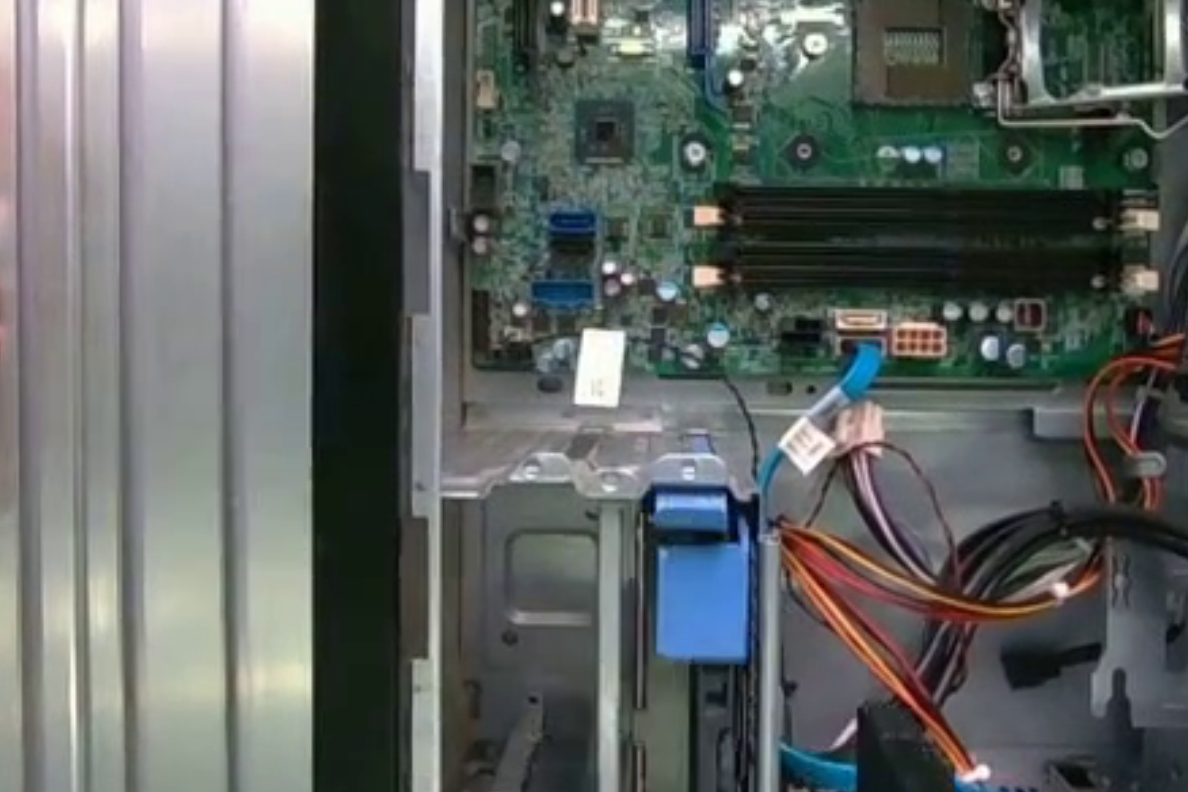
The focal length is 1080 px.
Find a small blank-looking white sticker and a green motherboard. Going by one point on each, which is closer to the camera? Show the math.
Small blank-looking white sticker: pixel (600, 345), depth ≈ 33.1 cm
Green motherboard: pixel (744, 166), depth ≈ 38.7 cm
Depths: 33.1 < 38.7
Closer to the camera: small blank-looking white sticker
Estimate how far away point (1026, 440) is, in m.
0.398
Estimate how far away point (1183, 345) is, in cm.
35.2
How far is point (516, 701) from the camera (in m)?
0.404
